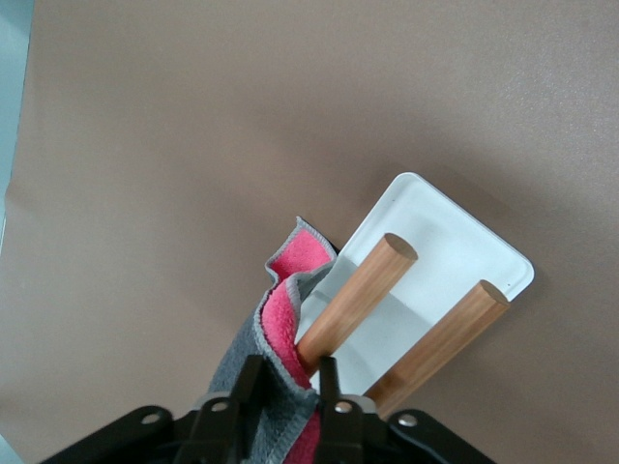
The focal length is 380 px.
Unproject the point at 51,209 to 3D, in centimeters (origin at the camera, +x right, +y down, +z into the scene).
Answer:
(-30.4, -3.1, 43.3)

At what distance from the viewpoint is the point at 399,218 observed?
254 mm

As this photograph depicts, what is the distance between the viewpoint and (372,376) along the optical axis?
11.77 inches

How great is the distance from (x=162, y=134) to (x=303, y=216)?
0.500ft

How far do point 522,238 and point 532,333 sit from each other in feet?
0.209

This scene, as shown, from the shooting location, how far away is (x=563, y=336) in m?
0.232

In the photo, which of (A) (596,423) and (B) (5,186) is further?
(B) (5,186)

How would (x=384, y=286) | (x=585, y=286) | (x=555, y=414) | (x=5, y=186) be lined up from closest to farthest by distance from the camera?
(x=384, y=286), (x=585, y=286), (x=555, y=414), (x=5, y=186)

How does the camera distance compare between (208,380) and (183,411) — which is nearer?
(208,380)

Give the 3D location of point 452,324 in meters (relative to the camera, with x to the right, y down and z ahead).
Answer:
(0.061, 0.038, 0.162)

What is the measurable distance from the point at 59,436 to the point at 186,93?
1.908 feet

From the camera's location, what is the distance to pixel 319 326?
158 mm

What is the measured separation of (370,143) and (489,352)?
0.164 m

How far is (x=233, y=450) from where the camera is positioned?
0.105 m

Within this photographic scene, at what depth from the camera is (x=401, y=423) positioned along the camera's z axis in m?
0.107

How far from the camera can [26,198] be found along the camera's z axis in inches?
17.71

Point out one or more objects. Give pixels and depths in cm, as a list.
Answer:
- folded cloth (282, 323): 16.6 cm
- white tray (436, 233): 24.8 cm
- rod (353, 297): 14.7 cm

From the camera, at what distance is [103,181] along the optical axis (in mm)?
381
